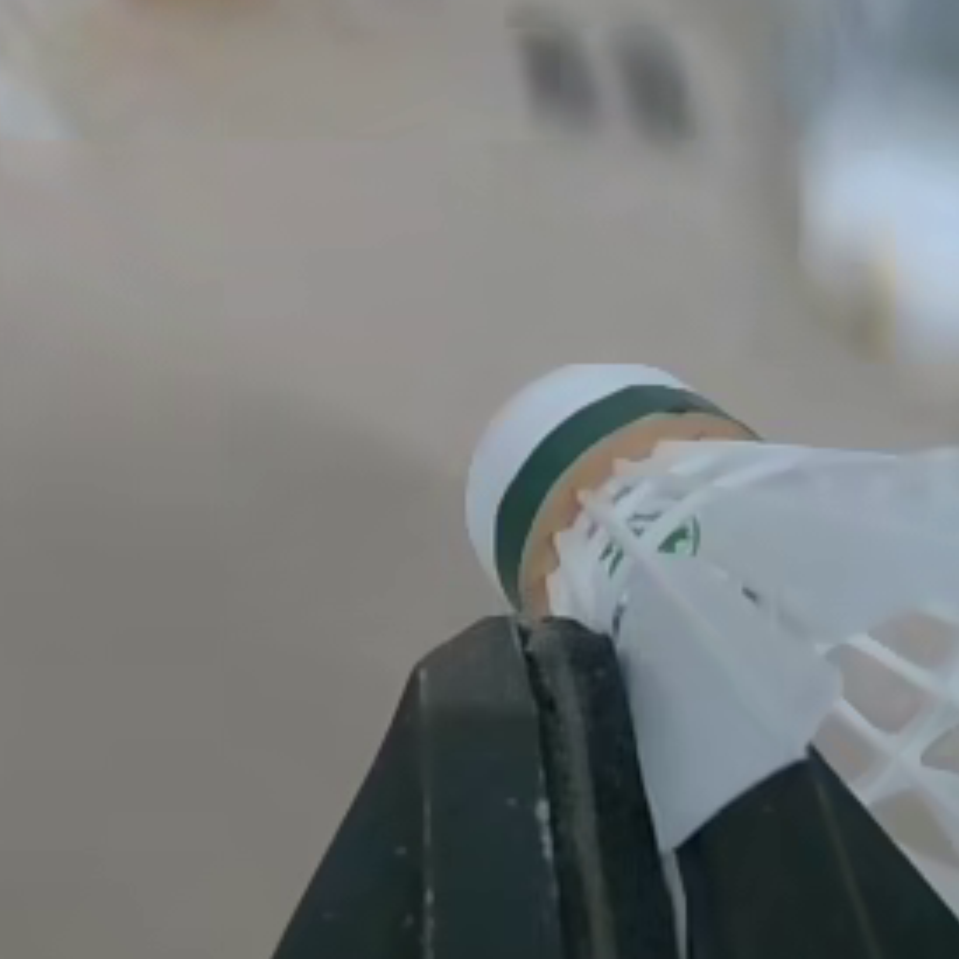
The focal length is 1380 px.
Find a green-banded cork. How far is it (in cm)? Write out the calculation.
Pixel: (593, 418)
Endpoints: (475, 549), (676, 381)
Size in the image = √((676 - 475)² + (549 - 381)²) = 262 px
True size ≈ 2.3 cm
Distance from the camera = focal length × true size / size in the image = 1380 × 2.3 / 262 = 12.1 cm
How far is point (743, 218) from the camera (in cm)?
33.4
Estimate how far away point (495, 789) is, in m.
0.067
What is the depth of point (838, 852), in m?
0.066
